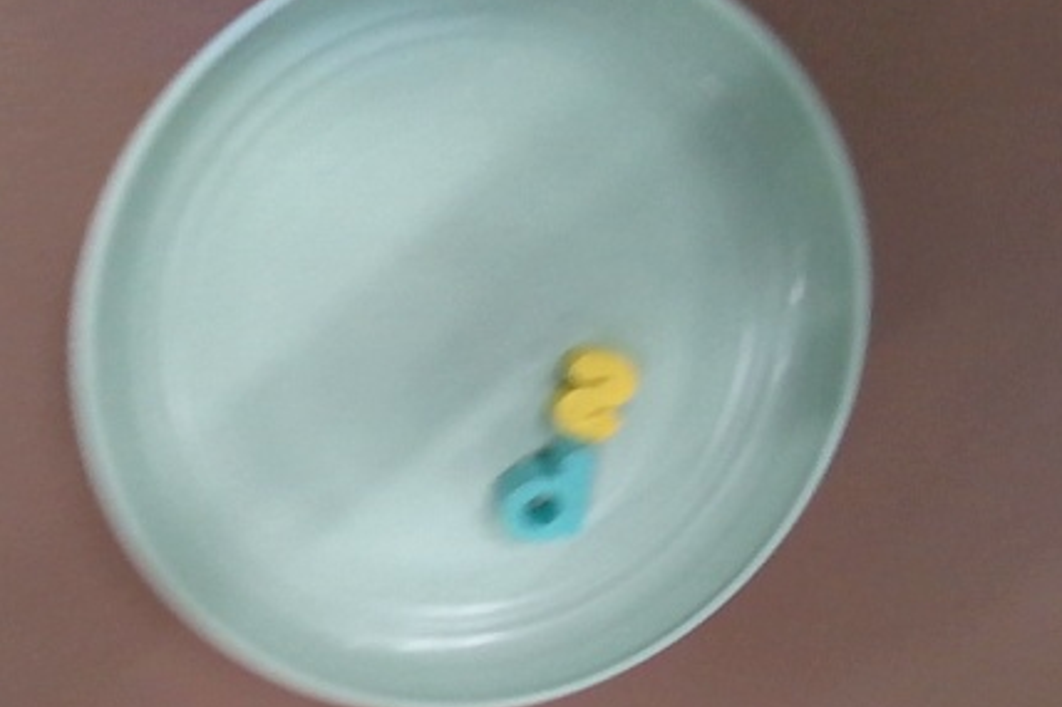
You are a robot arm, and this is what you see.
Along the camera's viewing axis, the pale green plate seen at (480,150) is two hundred thirty-eight millimetres out.
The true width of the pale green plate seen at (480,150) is one hundred ninety-six millimetres.
